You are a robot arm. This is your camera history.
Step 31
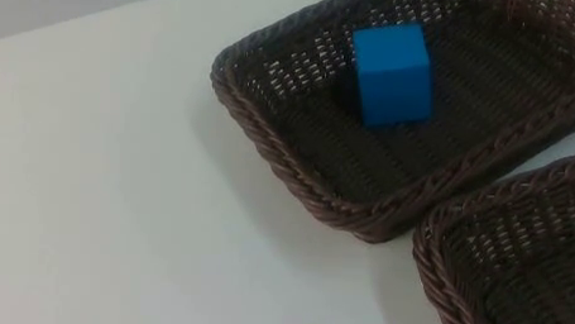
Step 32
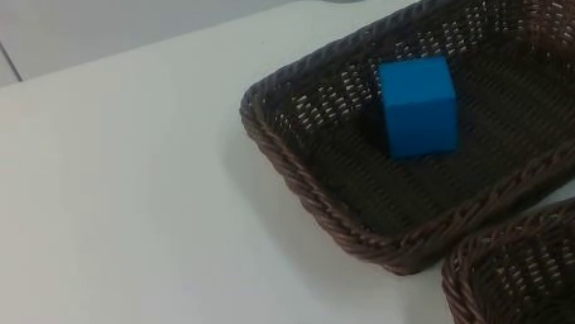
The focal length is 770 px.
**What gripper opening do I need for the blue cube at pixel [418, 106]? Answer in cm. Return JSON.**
{"value_cm": 5.0}

